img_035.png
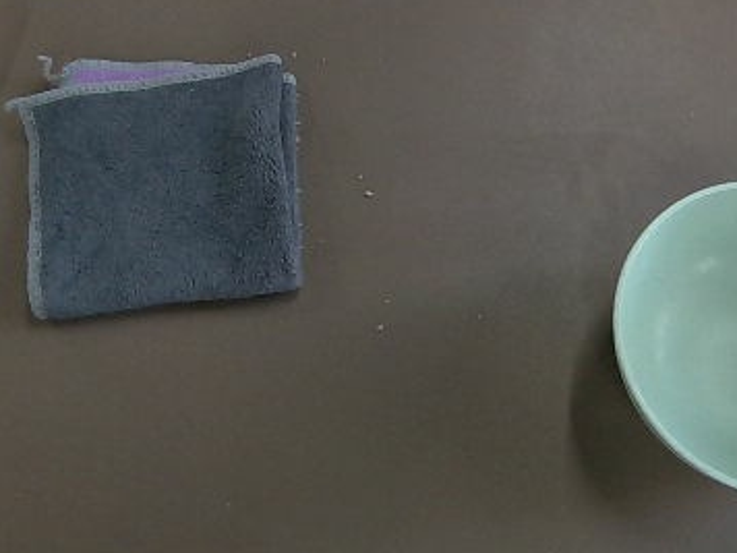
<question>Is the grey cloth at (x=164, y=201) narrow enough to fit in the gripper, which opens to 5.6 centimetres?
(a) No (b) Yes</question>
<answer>a</answer>
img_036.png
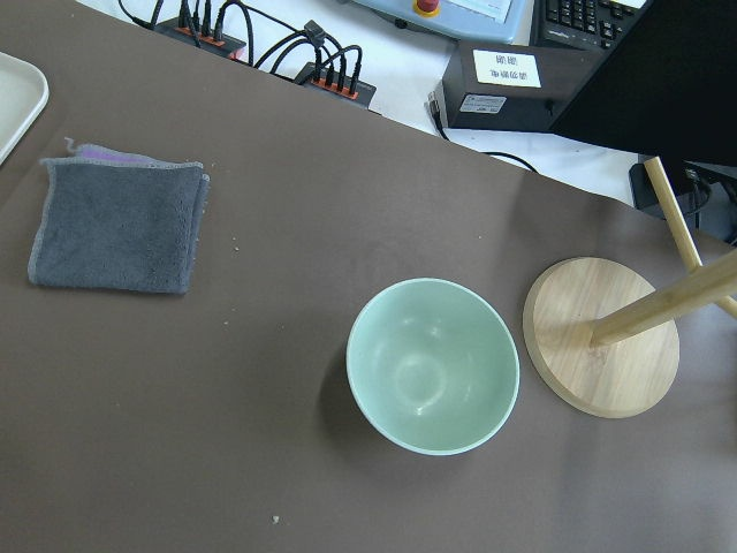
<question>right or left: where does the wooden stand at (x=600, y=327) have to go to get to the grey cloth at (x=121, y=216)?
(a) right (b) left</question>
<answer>b</answer>
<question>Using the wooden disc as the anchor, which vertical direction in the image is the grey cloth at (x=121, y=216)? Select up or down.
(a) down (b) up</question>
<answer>b</answer>
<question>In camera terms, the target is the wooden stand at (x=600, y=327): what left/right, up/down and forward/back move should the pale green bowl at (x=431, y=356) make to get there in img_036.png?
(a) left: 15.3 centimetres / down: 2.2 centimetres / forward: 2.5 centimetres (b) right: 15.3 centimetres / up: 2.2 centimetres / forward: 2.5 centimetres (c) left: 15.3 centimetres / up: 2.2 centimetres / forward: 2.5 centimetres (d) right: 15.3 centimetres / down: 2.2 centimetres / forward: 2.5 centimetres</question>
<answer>b</answer>
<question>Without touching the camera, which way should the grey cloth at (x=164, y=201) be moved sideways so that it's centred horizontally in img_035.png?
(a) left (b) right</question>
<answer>b</answer>
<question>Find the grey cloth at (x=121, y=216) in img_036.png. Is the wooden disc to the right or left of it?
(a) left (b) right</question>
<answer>b</answer>
